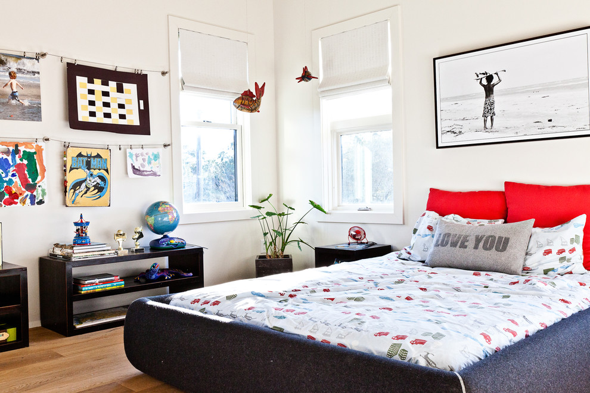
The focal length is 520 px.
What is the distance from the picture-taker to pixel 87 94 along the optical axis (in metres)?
3.73

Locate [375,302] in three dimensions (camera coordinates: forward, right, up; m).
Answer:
(2.20, 0.34, -0.45)

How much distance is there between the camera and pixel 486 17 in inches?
140

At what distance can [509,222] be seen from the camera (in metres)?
3.14

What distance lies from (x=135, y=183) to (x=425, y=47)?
245cm

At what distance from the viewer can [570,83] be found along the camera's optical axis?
3193mm

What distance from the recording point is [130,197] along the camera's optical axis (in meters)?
3.98

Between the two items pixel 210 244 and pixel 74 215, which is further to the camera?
pixel 210 244

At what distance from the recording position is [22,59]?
3471mm

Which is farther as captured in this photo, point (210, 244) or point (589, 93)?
point (210, 244)

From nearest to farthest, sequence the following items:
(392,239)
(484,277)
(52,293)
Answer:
1. (484,277)
2. (52,293)
3. (392,239)

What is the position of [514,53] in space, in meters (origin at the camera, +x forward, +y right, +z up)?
(3.40, 1.45, 0.95)

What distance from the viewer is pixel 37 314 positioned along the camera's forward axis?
3547 millimetres

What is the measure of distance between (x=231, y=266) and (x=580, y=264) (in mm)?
2803

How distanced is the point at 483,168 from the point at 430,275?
1.15 metres

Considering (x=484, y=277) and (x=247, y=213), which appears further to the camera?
(x=247, y=213)

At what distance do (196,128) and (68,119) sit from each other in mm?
1117

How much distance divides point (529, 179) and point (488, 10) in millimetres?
1203

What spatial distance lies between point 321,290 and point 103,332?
1.73 m

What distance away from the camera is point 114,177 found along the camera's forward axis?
3.89 meters

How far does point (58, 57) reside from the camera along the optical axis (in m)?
3.64

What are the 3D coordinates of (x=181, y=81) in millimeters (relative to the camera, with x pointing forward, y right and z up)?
(4305, -948, 958)

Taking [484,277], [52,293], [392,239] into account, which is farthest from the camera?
[392,239]
